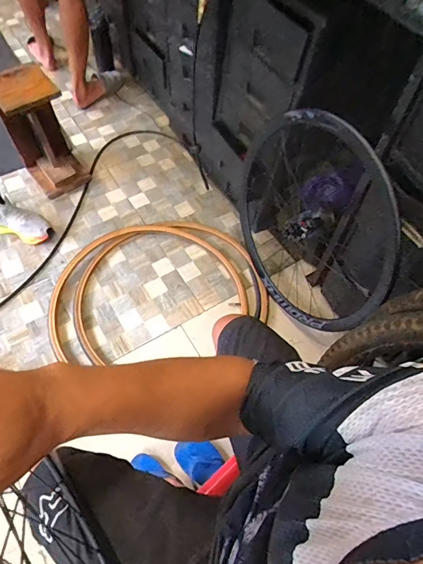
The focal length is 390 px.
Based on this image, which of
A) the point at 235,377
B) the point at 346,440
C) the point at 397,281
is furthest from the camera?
the point at 397,281

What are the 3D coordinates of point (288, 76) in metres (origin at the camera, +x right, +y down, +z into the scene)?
(0.206, -0.546, 1.049)

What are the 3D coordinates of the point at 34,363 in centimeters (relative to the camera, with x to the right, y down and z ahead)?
(-54.5, 25.2, 121.5)

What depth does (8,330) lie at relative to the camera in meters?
1.249

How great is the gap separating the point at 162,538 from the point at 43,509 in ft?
0.581

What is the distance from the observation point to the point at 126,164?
1.675m

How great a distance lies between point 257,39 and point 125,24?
3.320ft

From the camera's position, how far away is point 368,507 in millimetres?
236

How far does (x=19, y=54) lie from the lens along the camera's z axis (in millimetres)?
2075

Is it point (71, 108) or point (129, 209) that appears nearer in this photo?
point (129, 209)

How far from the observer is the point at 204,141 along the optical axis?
148.1cm

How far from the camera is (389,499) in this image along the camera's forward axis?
231mm

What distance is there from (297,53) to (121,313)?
907 mm

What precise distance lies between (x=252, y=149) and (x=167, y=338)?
702 mm

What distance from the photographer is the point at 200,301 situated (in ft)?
4.406

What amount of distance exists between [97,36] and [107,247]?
3.922 feet

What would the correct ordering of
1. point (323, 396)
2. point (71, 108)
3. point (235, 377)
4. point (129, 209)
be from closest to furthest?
point (323, 396), point (235, 377), point (129, 209), point (71, 108)

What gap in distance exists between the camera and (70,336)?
49.56 inches

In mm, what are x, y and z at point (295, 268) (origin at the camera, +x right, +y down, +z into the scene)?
(284, -46, 1328)

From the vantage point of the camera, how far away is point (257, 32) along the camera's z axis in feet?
3.604

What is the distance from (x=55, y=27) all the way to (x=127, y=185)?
1.194 m

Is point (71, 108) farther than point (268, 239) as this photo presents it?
Yes

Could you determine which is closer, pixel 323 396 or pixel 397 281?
pixel 323 396
